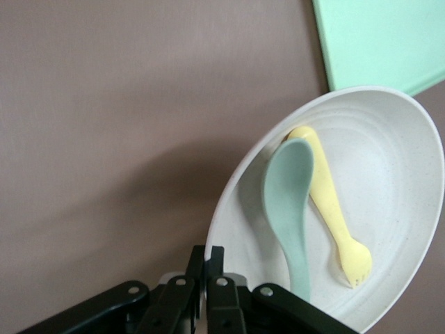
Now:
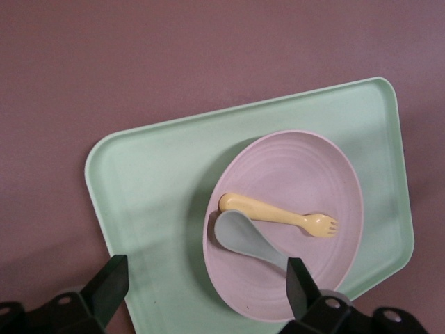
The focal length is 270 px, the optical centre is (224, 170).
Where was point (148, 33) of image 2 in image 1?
out of view
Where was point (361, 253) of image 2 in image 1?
out of view
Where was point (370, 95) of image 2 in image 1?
out of view
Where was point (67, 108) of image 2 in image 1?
out of view
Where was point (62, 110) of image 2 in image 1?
out of view
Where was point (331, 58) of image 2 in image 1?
out of view
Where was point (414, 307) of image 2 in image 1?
out of view
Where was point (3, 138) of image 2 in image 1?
out of view
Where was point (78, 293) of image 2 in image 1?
on the gripper
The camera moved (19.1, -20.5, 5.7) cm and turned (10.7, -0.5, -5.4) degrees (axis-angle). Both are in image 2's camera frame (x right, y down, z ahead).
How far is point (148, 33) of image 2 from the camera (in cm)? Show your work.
In image 1: out of view, so can't triangulate
Depth by eye ~ 23.4 cm
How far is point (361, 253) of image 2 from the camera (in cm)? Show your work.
In image 1: out of view, so can't triangulate
Depth by eye ~ 35.1 cm
